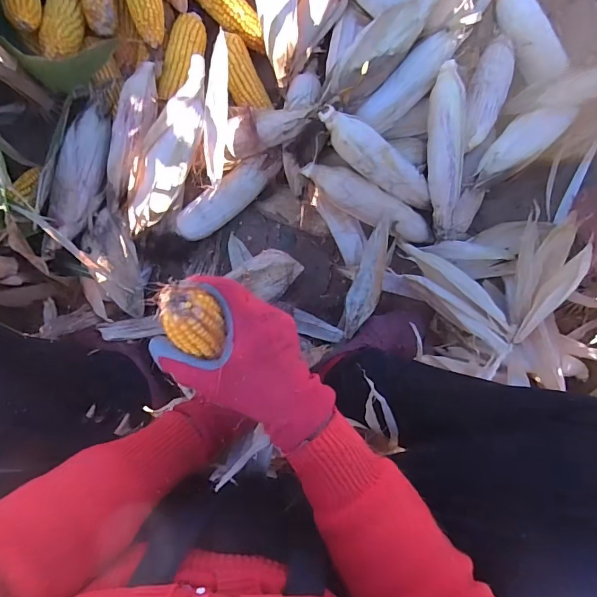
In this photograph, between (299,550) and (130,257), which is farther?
(130,257)

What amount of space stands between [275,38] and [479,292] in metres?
0.502

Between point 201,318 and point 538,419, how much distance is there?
339mm

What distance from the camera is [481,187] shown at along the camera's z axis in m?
0.663

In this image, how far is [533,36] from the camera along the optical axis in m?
0.694

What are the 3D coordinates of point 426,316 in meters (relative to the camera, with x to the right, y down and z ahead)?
(0.215, 0.030, 0.697)

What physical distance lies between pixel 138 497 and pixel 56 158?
53.5 cm

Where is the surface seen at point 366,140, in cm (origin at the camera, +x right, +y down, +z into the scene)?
(9.6, -22.4, 58.7)

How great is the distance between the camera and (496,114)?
2.152 ft

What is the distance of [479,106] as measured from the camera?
2.085ft

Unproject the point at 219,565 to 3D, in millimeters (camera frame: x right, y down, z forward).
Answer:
(-55, 186, 290)

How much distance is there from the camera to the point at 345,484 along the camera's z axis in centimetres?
30.4

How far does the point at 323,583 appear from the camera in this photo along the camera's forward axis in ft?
0.984

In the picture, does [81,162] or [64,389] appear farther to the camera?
[81,162]

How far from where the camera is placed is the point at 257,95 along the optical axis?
0.668m

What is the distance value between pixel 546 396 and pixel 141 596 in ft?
1.251

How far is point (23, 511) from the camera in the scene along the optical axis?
0.921 ft

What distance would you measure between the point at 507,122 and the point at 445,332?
13.94 inches

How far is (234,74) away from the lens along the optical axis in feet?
2.174

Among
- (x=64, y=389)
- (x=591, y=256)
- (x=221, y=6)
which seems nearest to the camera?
(x=64, y=389)

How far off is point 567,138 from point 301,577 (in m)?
0.733

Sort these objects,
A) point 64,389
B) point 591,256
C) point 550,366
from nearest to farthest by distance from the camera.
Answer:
point 64,389
point 591,256
point 550,366

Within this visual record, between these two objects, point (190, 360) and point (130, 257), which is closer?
point (190, 360)
